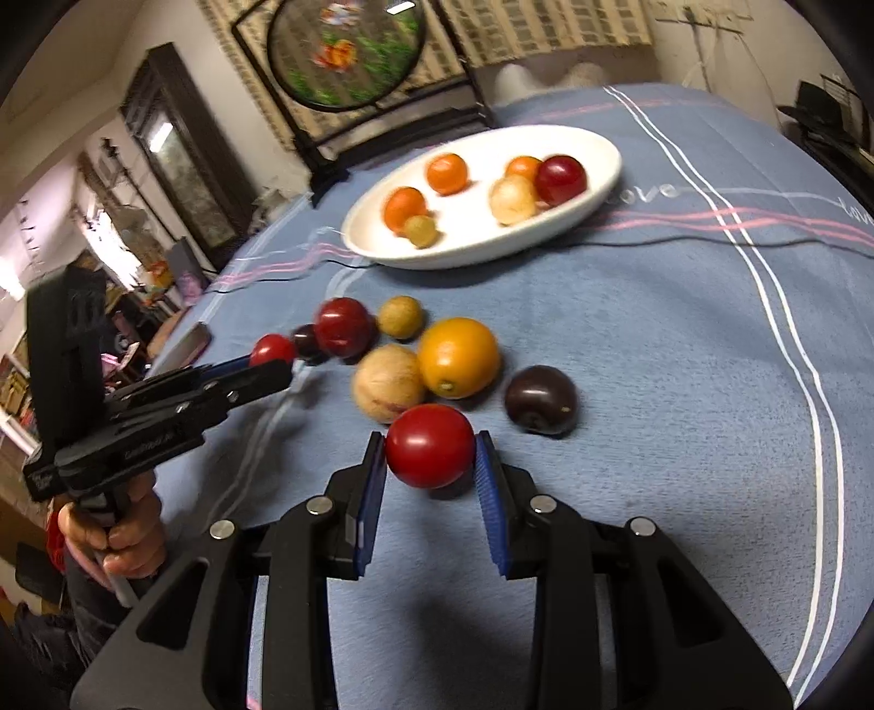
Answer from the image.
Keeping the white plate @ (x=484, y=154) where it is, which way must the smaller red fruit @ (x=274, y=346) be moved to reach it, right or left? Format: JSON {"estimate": "right"}
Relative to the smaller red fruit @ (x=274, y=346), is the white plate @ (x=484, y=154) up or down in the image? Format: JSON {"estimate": "up"}
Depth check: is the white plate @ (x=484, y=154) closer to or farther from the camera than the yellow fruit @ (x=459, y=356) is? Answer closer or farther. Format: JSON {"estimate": "farther"}
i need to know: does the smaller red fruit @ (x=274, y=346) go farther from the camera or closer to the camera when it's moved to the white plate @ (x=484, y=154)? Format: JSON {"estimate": "farther"}
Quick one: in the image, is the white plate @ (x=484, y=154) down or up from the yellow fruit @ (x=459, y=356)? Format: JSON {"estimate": "up"}
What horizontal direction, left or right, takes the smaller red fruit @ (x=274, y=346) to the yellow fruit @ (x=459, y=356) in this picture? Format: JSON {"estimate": "right"}
